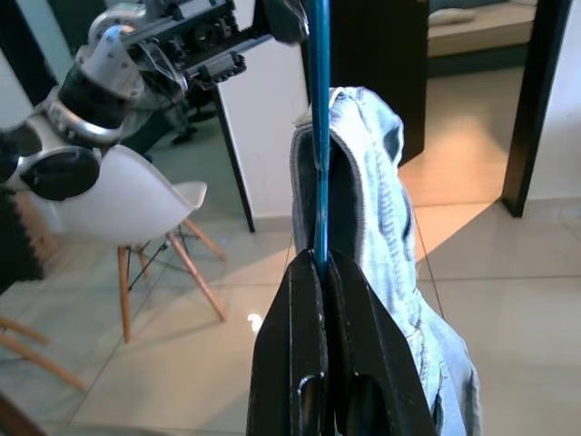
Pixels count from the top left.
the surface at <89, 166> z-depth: 34.7 cm
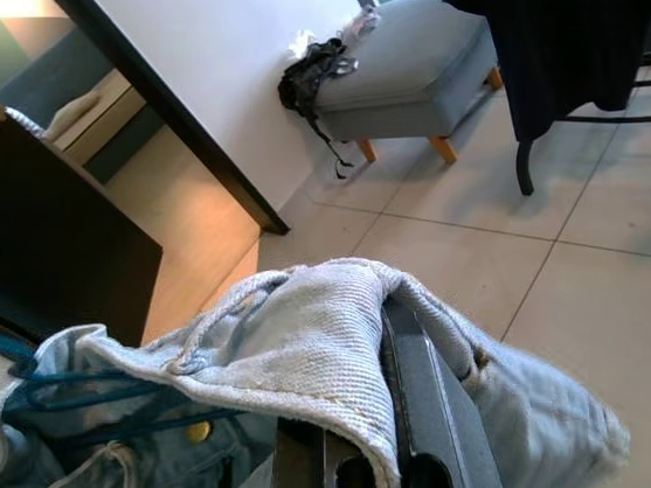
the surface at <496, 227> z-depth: 111.9 cm
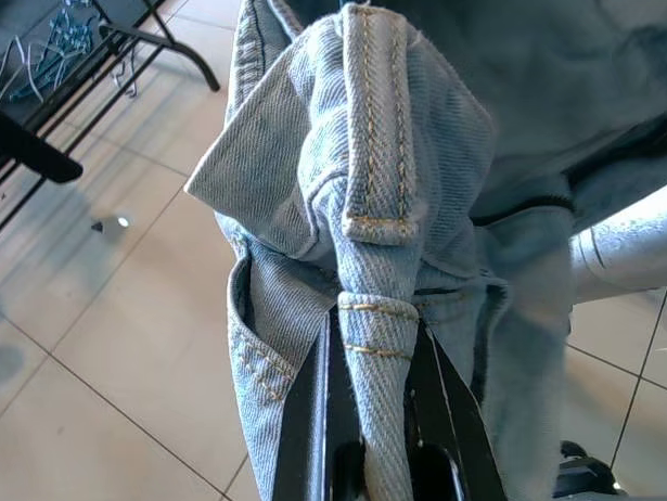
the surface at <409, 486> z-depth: 6.3 cm
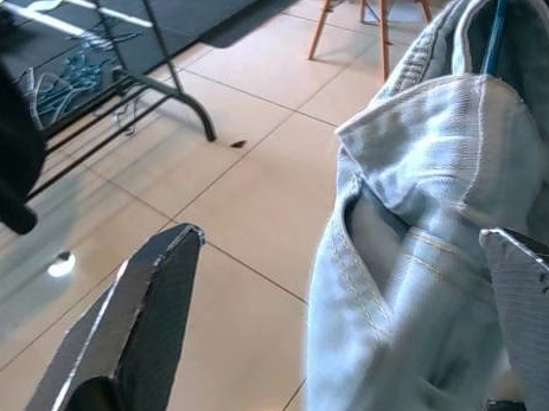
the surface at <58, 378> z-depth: 7.1 cm
